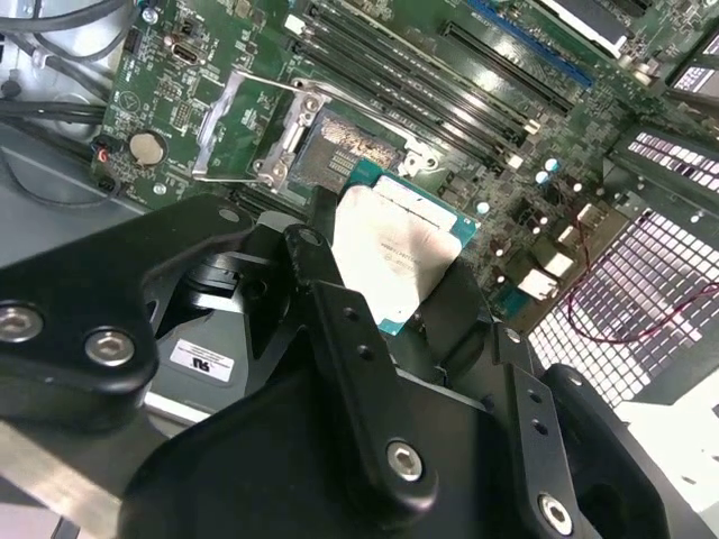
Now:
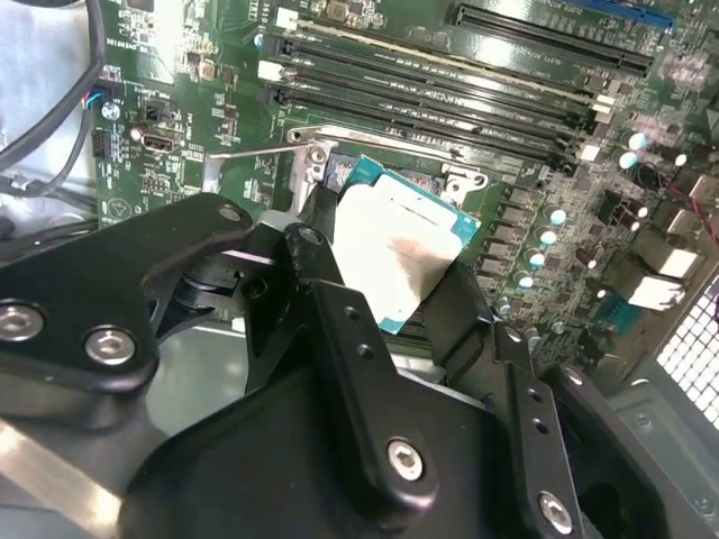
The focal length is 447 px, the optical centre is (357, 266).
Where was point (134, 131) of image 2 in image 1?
[167, 38]
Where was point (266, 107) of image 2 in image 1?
[282, 53]
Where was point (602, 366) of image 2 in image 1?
hidden
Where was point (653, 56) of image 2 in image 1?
[574, 104]
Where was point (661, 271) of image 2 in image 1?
[546, 267]
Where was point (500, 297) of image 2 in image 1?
hidden
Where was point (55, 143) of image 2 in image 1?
[92, 29]
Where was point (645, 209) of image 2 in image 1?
[546, 219]
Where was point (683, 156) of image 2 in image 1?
[579, 185]
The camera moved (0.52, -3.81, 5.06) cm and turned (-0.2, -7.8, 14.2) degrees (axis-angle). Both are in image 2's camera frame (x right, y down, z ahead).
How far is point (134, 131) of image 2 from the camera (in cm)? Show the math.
Match in image 1: (167, 38)
Lens distortion: small
With the camera's turn undone = (167, 38) rotated by (0.2, 7.8, -14.2) degrees = (188, 92)
Shift in x = 188 − 134 = 54 px
Pixels from centre = 188 − 357 = -169 px
Depth = (focal length × move right − pixels from centre × move ahead) / shift = (447 × 0.52 − (-169) × 5.06) / 54 = (232.44 − (-855.14)) / 54 = 1087.58 / 54 = 20.1 cm
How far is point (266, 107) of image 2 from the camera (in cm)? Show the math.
Match in image 1: (282, 53)
Lens distortion: small
With the camera's turn undone = (282, 53) rotated by (0.2, 7.8, -14.2) degrees = (294, 73)
Shift in y = 73 − 107 = -34 px
Pixels from centre = 73 − 266 = -193 px
Depth = (focal length × move down − pixels from centre × move ahead) / shift = (447 × (-3.81) − (-193) × 5.06) / (-34) = (-1703.07 − (-976.58)) / (-34) = -726.49 / (-34) = 21.4 cm
